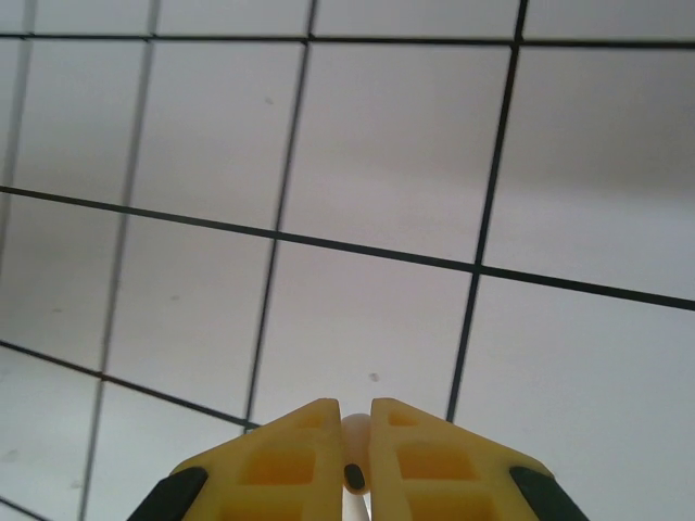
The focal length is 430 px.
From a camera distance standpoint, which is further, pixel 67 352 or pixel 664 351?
pixel 67 352

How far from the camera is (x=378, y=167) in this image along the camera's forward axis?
20.4cm

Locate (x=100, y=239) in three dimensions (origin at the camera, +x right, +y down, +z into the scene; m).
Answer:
(-0.148, -0.015, 0.255)

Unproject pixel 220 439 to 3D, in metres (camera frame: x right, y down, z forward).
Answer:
(-0.068, 0.093, 0.228)

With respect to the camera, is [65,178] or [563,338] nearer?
[563,338]

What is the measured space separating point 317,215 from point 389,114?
5.9cm

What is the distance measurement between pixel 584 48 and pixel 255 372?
0.696 ft

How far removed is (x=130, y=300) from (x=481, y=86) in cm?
21.8

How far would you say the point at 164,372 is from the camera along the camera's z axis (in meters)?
0.240

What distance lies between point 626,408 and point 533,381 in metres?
0.036

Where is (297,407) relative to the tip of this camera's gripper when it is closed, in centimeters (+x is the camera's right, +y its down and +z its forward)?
(-2.7, 3.7, 12.2)

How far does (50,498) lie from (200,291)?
17.1 cm

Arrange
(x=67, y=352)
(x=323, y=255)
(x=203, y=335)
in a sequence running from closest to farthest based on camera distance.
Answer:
(x=323, y=255) → (x=203, y=335) → (x=67, y=352)

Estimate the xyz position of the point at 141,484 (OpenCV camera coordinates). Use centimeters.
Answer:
(-11.8, 12.6, 24.4)

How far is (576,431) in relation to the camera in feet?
0.580

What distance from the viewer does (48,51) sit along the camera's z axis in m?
0.269

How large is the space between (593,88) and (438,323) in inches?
4.66

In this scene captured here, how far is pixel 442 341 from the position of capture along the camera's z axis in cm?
19.4

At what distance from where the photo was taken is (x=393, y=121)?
201 mm

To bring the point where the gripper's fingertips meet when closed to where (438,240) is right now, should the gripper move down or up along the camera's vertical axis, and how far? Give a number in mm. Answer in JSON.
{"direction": "up", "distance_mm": 46}

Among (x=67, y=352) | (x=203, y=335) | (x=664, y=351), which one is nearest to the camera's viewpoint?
(x=664, y=351)

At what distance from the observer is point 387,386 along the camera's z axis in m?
0.201

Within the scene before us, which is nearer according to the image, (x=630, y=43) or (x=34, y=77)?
(x=630, y=43)

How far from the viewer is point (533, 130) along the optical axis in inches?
7.20

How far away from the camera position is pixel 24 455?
0.272 meters

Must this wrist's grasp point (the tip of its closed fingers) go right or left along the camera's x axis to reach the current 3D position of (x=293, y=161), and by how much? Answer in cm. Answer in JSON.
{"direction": "left", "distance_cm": 2.9}

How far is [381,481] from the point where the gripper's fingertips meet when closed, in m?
0.034
